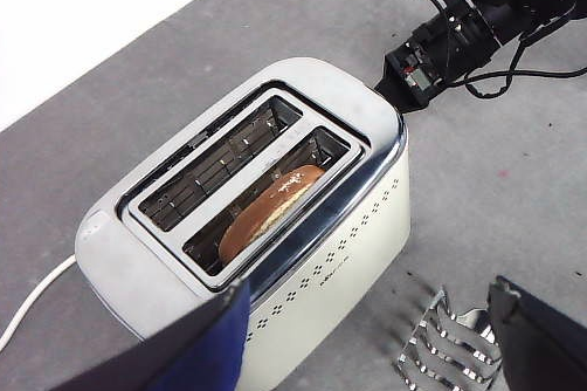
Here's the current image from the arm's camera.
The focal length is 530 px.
distance from camera to the rack at <447, 368>?
a) 337mm b) 702mm c) 486mm
c)
Measure how far the rack at <447, 368> sits above or below the gripper's centerline in the wrist view.
a) up: 252mm b) down: 252mm
b)
How far left/right must the TCP travel to sit in line with the rack at <447, 368>?
a) right: 69mm b) left: 69mm
a)
